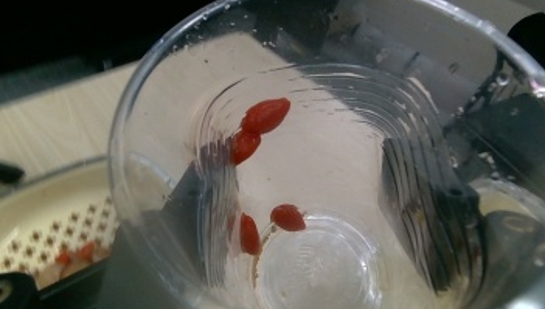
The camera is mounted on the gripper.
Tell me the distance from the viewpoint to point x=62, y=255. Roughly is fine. Estimated at 0.23 m.
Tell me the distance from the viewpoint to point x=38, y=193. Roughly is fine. Estimated at 0.24 m.
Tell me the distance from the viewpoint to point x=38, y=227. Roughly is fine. Estimated at 0.24 m.
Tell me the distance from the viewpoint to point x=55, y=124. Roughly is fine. Estimated at 0.44 m.
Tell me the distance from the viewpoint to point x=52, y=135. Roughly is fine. Estimated at 0.43 m.
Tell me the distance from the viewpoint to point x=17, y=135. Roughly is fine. Estimated at 0.42 m.
